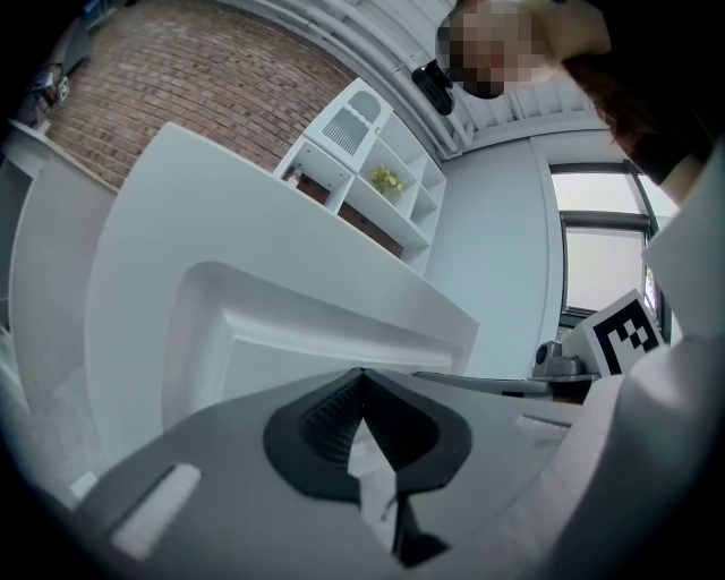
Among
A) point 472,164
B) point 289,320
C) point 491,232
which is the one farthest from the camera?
point 472,164

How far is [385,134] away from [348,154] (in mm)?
609

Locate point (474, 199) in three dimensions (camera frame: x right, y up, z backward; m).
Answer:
(1.061, 0.834, -1.361)

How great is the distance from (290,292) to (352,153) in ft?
2.849

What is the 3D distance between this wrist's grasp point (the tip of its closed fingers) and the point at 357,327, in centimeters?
2.9

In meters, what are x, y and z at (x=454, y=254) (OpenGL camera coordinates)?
(0.793, 0.285, -1.359)

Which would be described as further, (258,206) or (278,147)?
(278,147)

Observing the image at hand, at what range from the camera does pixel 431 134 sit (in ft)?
4.389

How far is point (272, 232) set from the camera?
7.6 cm

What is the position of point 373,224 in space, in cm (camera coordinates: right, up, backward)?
(7.7, 45.8, -121.0)

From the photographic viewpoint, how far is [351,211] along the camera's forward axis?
1087mm

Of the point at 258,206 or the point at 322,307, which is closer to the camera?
the point at 258,206

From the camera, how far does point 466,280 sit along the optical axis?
4.000 ft

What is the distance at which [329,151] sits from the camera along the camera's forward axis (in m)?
0.620

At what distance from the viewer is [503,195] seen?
115.0 cm

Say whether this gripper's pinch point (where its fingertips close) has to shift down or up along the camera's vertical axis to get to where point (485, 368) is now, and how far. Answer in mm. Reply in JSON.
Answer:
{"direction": "down", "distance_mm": 473}

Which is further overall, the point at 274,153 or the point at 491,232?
the point at 491,232

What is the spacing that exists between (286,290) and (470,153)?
254.7 cm

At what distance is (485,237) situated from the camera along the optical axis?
3.921 ft

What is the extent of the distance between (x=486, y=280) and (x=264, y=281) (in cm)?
139.8

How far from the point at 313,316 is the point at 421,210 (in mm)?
1411

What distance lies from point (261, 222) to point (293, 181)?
80.7 centimetres

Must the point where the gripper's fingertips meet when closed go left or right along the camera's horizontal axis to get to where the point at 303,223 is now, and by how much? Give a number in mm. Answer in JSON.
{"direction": "left", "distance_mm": 39}

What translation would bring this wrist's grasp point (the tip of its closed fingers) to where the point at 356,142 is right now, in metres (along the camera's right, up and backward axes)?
(-0.039, 0.762, -0.577)

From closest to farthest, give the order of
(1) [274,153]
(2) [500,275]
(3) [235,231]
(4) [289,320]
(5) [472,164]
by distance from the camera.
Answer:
(3) [235,231]
(4) [289,320]
(1) [274,153]
(2) [500,275]
(5) [472,164]

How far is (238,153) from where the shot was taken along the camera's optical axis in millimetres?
636

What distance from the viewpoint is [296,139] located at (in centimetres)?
79.8
